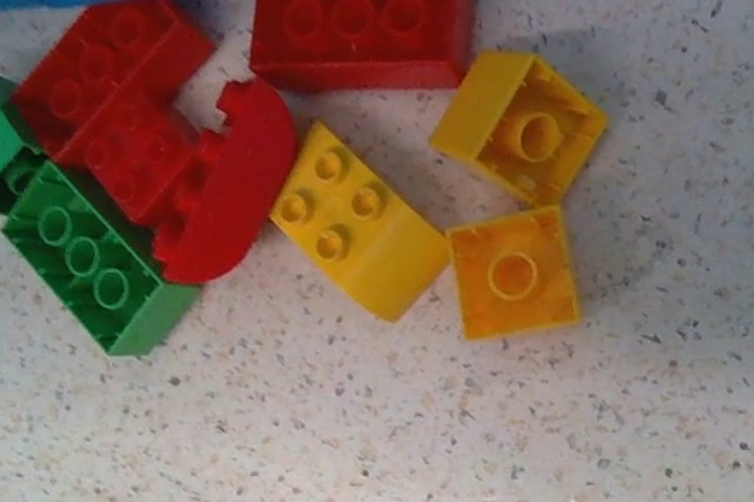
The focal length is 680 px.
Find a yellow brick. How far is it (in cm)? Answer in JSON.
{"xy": [358, 230], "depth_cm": 19.5}
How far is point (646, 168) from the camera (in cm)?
19.2
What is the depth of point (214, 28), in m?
0.233
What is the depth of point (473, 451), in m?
0.204
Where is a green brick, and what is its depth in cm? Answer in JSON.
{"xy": [66, 228], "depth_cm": 23.0}
